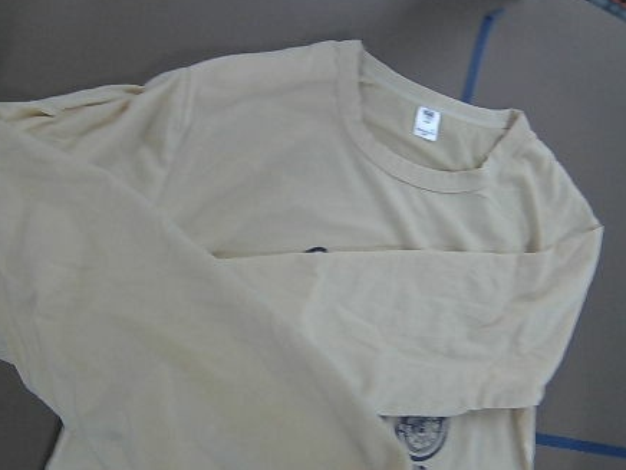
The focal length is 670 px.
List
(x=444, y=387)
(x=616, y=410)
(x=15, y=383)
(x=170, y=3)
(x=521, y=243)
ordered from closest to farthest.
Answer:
(x=15, y=383) → (x=170, y=3) → (x=444, y=387) → (x=521, y=243) → (x=616, y=410)

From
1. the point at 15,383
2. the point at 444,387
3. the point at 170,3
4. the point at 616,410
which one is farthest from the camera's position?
the point at 616,410

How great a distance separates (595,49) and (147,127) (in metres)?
0.422

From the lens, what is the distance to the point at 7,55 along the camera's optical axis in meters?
0.422

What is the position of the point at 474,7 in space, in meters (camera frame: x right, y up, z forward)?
(0.137, 0.193, 0.564)

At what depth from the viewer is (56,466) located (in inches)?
16.92

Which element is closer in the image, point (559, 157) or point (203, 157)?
point (203, 157)

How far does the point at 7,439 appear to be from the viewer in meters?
0.420

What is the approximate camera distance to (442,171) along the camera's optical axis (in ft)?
1.808

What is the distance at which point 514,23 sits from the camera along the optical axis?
0.581 meters

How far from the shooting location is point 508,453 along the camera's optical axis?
56.9 cm

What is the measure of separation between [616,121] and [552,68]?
9.1cm

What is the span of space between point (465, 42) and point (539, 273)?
0.210 m

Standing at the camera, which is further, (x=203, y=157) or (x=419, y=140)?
(x=419, y=140)

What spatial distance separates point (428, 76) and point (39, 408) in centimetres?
37.9

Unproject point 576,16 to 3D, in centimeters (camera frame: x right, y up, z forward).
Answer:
(24.3, 20.1, 61.0)

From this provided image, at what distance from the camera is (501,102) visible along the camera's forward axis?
57.6cm

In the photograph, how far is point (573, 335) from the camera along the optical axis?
607 millimetres

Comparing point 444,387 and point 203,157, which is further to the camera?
point 444,387

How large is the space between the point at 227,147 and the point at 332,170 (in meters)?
0.083

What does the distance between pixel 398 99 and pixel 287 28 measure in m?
0.105

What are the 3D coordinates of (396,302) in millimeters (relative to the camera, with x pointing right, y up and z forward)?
(67, -54, 529)

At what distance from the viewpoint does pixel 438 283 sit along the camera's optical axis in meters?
0.544
